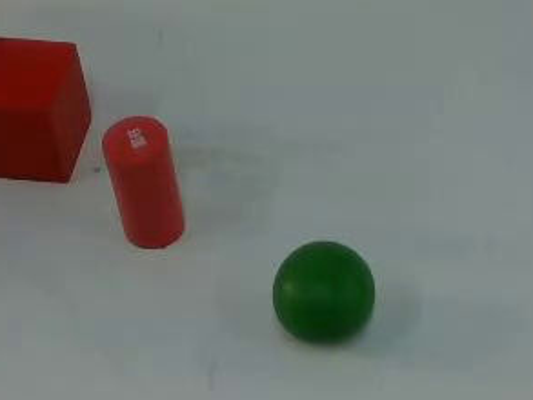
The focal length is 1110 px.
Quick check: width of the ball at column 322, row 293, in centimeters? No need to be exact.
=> 4 centimeters.
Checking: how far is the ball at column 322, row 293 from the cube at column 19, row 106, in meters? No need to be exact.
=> 0.17 meters.
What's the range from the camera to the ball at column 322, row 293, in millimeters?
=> 444 millimeters.
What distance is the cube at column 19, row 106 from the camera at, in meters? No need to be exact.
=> 0.50 meters.
